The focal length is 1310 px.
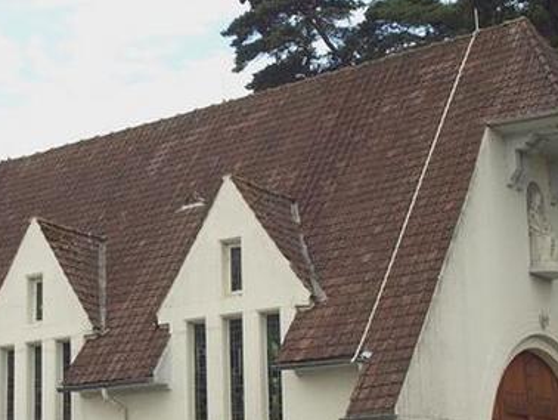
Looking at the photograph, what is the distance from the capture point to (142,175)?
3098 cm

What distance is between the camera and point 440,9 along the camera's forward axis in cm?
4383

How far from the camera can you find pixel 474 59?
26968 millimetres

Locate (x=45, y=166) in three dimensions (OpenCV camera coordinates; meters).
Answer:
(-6.18, -1.16, 34.38)

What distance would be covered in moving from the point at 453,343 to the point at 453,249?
5.50 feet

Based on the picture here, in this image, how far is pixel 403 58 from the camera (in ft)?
93.6

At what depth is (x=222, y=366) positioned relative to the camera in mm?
24798

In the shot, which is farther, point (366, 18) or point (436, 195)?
point (366, 18)

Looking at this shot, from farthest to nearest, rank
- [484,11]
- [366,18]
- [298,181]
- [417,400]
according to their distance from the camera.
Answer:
[366,18]
[484,11]
[298,181]
[417,400]

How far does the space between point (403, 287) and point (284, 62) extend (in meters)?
31.0

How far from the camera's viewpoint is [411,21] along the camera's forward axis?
4988 cm

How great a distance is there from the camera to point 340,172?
26493mm

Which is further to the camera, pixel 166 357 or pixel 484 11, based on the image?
pixel 484 11

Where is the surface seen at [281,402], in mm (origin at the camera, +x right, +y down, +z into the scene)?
(43, 3535, 24017)

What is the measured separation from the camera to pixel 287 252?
24.6 metres

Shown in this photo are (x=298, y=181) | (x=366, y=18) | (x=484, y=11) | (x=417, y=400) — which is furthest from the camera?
(x=366, y=18)

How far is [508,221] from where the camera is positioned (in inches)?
1002

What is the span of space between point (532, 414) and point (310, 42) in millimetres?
29965

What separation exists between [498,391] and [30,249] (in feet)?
35.3

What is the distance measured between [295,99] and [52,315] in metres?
7.24

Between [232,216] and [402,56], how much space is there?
589 centimetres

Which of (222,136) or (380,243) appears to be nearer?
(380,243)

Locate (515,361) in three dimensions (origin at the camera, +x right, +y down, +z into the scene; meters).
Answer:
(4.54, 2.91, 25.54)
